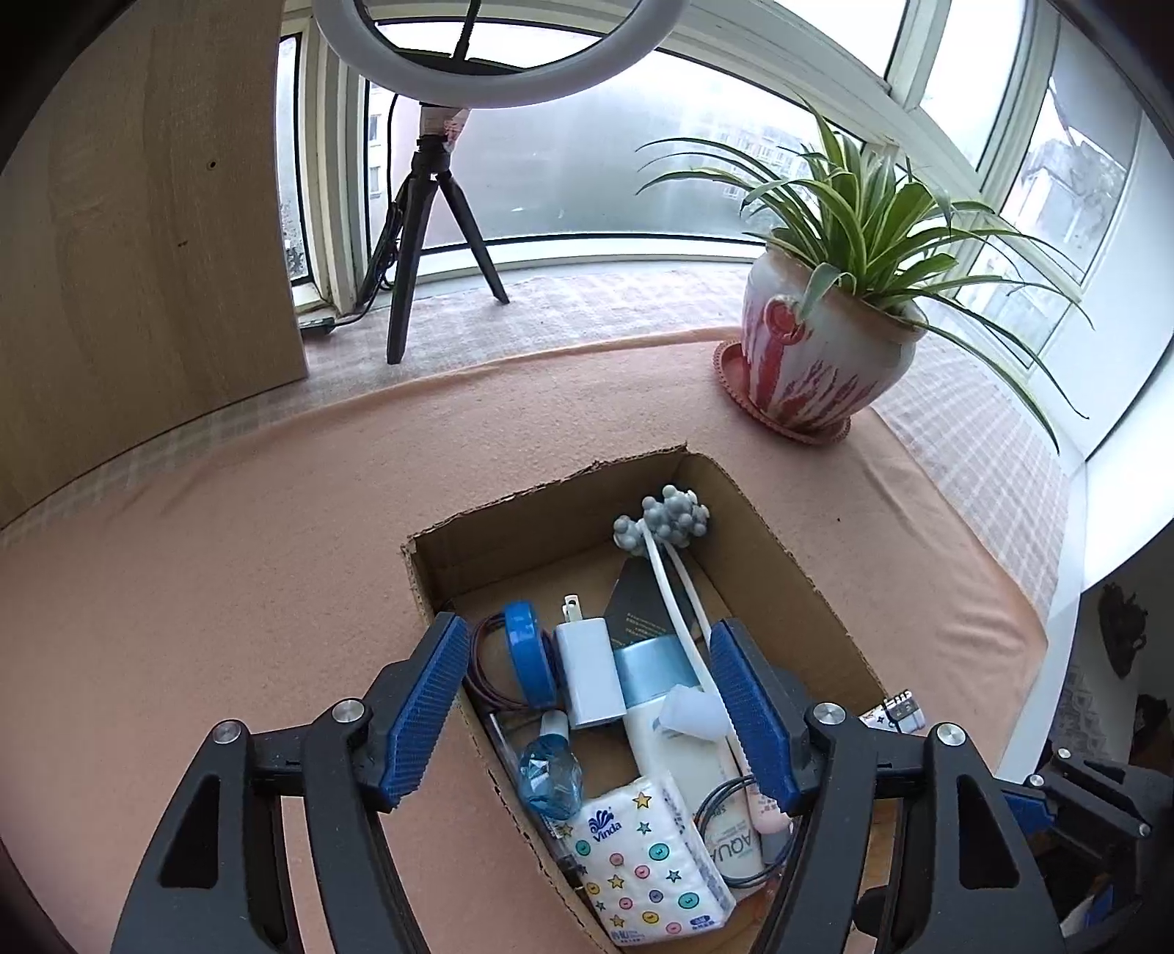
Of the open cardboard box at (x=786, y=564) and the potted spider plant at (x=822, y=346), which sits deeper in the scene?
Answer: The potted spider plant.
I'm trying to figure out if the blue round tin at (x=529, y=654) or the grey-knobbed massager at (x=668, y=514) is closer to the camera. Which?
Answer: The blue round tin.
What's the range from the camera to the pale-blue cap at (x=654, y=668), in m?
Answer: 0.195 m.
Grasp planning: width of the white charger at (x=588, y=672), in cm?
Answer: 2.3 cm.
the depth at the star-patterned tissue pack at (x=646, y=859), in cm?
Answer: 13.1 cm.
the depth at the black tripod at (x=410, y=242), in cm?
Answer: 29.7 cm.
